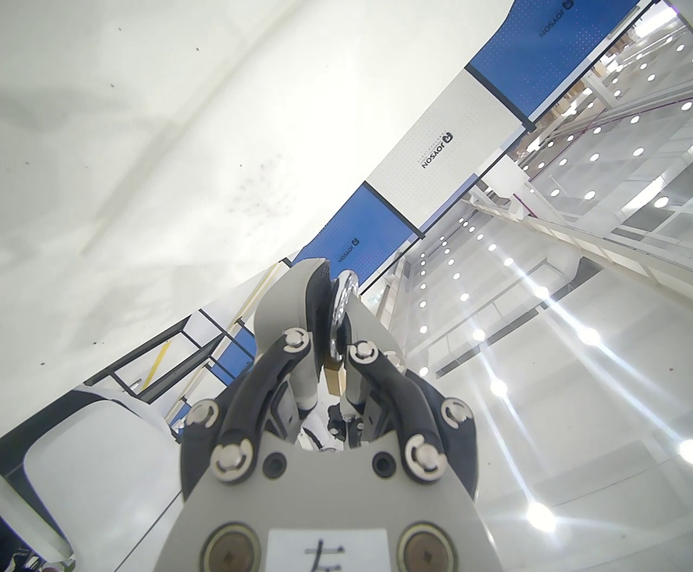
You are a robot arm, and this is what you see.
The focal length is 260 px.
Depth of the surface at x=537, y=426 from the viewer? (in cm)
roughly 653.0 cm

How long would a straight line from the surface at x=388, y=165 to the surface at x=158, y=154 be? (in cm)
roughly 301.2 cm

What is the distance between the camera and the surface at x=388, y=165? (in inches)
roughly 109.5 in

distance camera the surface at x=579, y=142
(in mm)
roughly 8339 mm

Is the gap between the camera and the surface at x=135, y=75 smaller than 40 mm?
no

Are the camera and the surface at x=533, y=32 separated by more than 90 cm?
yes

